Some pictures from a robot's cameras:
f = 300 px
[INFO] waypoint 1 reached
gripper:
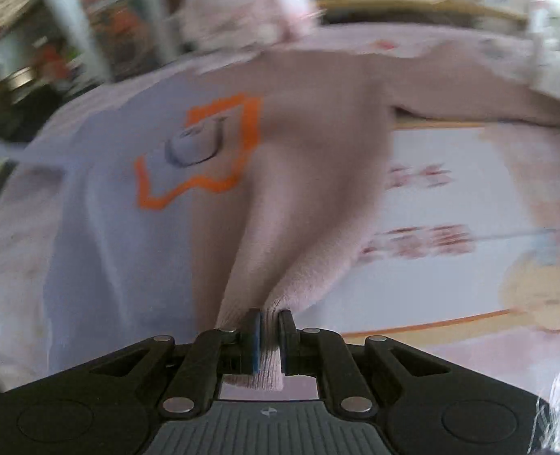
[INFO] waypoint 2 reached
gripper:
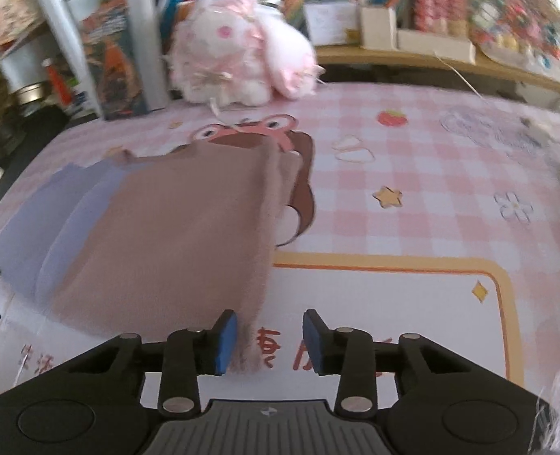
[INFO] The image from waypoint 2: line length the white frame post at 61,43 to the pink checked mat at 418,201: 676 millimetres.
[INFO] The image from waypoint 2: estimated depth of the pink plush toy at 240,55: 345 millimetres.
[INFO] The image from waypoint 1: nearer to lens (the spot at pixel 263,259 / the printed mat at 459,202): The spot at pixel 263,259.
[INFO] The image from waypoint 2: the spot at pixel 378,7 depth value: 345 millimetres.
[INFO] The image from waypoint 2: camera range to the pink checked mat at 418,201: 238 millimetres.
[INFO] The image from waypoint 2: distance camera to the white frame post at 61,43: 403 millimetres.
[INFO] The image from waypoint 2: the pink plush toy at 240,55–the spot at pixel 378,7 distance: 225 millimetres.
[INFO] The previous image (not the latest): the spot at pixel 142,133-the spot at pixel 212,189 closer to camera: The spot at pixel 212,189.
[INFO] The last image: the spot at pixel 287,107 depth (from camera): 382 millimetres.
